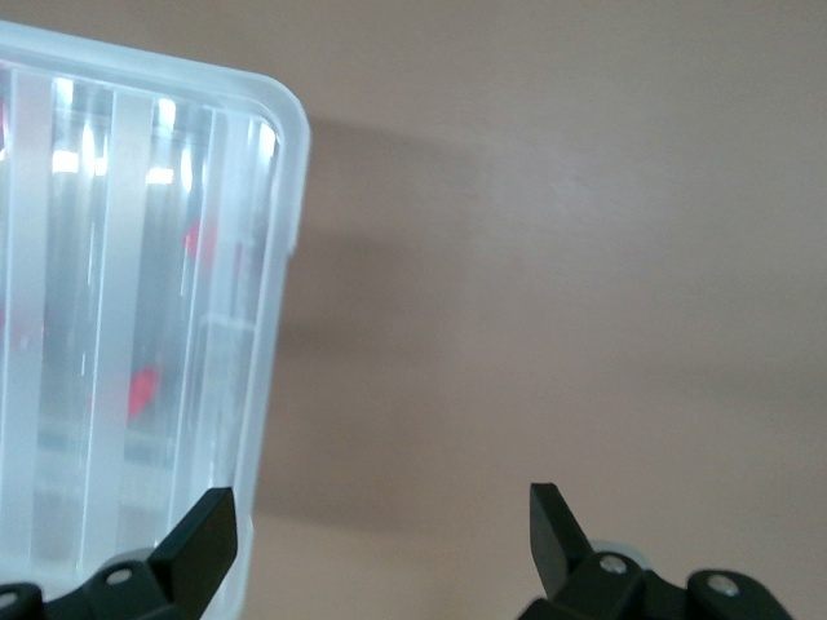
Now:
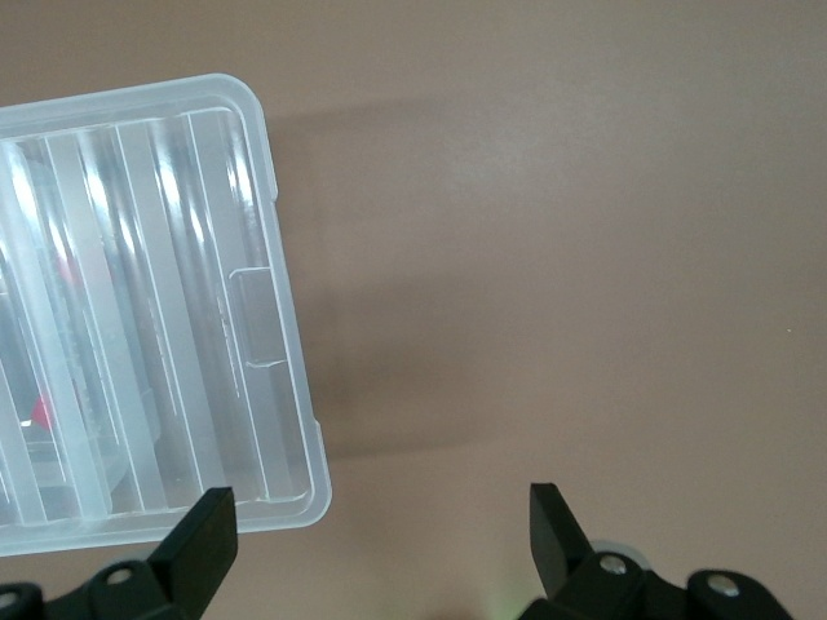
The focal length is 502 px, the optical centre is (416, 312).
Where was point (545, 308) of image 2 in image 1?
[718, 438]
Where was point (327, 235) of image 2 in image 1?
[515, 294]
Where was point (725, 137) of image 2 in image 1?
out of view
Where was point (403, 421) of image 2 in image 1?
[523, 515]
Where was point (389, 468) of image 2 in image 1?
[488, 560]
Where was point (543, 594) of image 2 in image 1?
on the gripper
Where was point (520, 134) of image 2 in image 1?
[763, 250]
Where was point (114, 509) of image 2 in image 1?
hidden
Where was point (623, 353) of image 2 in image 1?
[779, 506]
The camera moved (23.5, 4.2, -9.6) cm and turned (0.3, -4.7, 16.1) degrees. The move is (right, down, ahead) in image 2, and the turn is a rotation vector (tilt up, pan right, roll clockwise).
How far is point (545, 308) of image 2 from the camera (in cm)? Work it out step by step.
Same point in image 1: (718, 438)
Lens distortion: small
With the camera's turn undone = (718, 438) rotated by (-0.3, 4.7, -16.1) degrees = (803, 348)
Shift in x = 803 - 545 = 258 px
Pixels from centre = 803 - 416 = 387 px
Depth = (focal length * move right - pixels from centre * move ahead) / shift = (502 * 23.5 - 387 * (-9.6)) / 258 = (11797 - (-3715.2)) / 258 = 15512.2 / 258 = 60.1 cm
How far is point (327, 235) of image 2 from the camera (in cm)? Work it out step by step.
Same point in image 1: (515, 294)
Lens distortion: small
With the camera's turn undone = (515, 294) rotated by (-0.3, 4.7, -16.1) degrees = (549, 263)
Shift in x = 549 - 327 = 222 px
Pixels from centre = 549 - 416 = 133 px
Depth = (focal length * move right - pixels from centre * move ahead) / shift = (502 * 23.5 - 133 * (-9.6)) / 222 = (11797 - (-1276.8)) / 222 = 13073.8 / 222 = 58.9 cm
